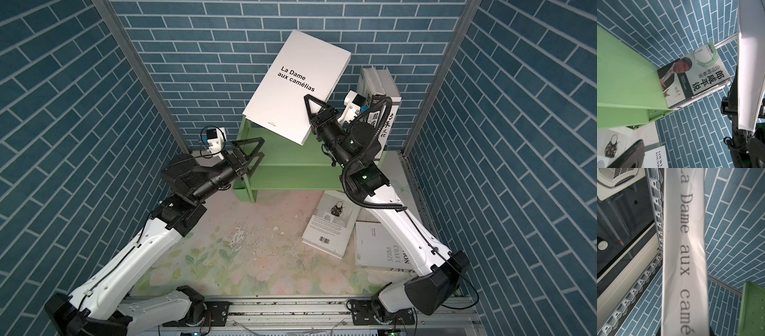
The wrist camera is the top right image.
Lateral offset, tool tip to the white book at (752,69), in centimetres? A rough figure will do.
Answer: right by 5 cm
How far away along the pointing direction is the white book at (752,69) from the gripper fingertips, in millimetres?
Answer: 28 mm
